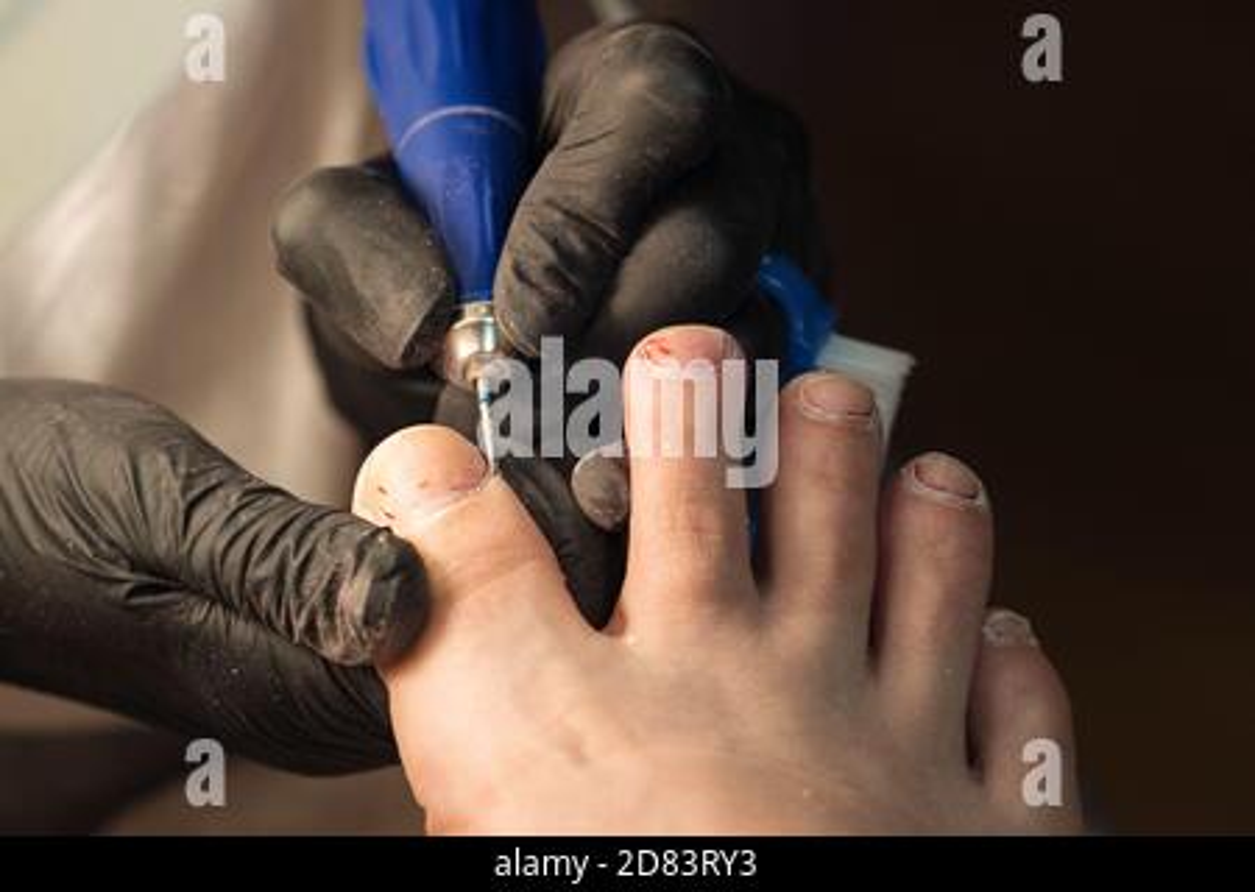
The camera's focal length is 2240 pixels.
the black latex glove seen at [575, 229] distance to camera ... 36 cm.
